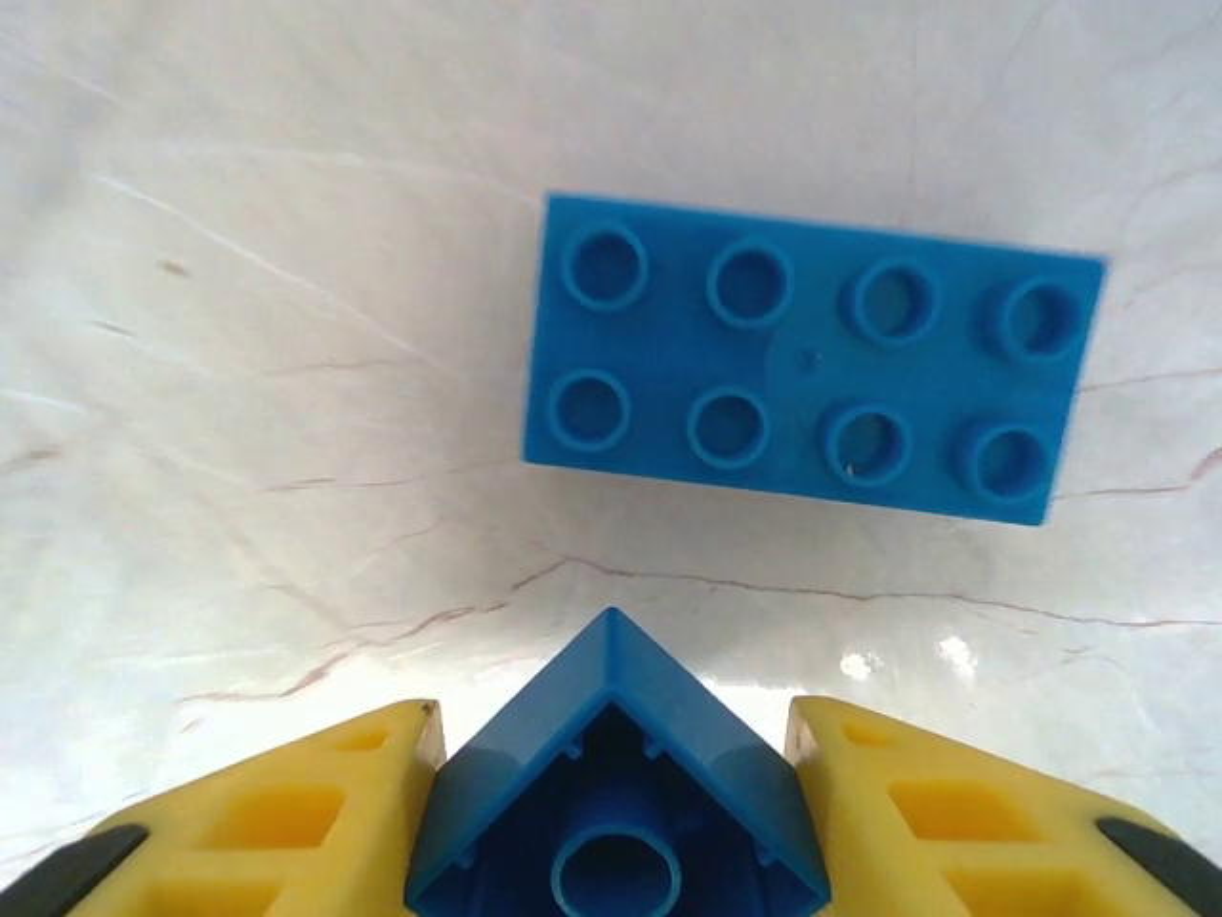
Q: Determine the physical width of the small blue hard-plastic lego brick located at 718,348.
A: 3.0 cm
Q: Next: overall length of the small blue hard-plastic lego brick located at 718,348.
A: 6.1 cm
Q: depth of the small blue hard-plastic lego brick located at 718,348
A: 8.6 cm
